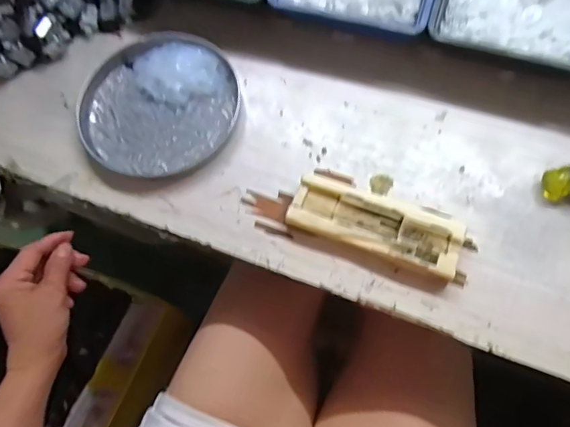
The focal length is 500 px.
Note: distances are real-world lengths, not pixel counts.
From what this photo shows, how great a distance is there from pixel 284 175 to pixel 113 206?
0.502 feet

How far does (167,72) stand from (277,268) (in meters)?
0.209

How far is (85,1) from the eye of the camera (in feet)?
1.622

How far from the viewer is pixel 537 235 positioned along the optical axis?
401 millimetres

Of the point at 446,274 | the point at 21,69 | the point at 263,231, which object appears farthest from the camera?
the point at 21,69

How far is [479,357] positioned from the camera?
0.897 m

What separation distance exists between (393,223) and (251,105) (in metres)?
0.173

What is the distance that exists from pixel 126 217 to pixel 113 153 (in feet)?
0.207

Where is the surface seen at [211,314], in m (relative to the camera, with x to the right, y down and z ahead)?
(-0.073, 0.101, 0.516)

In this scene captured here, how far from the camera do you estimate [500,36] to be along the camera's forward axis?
41.3 cm

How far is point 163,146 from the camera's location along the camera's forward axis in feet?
1.527

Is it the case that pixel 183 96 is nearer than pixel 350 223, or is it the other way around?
pixel 350 223

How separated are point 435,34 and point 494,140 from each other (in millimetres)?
108

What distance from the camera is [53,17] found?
482 millimetres

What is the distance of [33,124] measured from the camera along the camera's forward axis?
19.05 inches

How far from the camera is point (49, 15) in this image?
0.481m

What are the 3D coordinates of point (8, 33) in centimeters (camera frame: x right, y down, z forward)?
(-27.1, -17.7, 49.4)

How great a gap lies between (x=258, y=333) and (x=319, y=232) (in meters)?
0.164

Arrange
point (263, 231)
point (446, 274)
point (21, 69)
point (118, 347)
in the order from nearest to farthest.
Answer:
point (446, 274) → point (263, 231) → point (21, 69) → point (118, 347)

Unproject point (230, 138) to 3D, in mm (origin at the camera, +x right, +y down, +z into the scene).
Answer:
(-50, -70, 458)

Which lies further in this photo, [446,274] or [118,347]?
[118,347]

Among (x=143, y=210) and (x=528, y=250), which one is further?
(x=143, y=210)

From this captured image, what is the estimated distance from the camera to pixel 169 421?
1.537 ft
